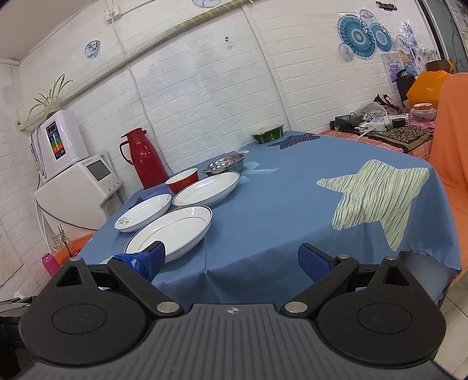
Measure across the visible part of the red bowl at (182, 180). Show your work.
Physical span ≈ 9.7 cm
Opposite edges: (169, 188), (197, 171)
Span in the image = sqrt((197 - 169)^2 + (188 - 171)^2) = 33 px
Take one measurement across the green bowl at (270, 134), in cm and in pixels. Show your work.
Physical span ≈ 14.1 cm
Opposite edges: (253, 138), (283, 131)
Span in the image = sqrt((283 - 253)^2 + (138 - 131)^2) = 31 px
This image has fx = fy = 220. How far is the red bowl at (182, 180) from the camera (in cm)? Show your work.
Distance from the camera = focal length * physical span / span in the image = 220 * 9.7 / 33 = 64.7 cm
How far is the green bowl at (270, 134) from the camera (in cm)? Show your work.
Distance from the camera = focal length * physical span / span in the image = 220 * 14.1 / 31 = 100.1 cm
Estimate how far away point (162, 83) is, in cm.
97.6
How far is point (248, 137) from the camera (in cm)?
110.6
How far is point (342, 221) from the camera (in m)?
0.272
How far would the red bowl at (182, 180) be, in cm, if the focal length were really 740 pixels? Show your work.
Distance from the camera = focal length * physical span / span in the image = 740 * 9.7 / 33 = 217.5 cm
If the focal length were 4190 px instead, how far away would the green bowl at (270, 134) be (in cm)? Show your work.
Distance from the camera = focal length * physical span / span in the image = 4190 * 14.1 / 31 = 1905.8 cm
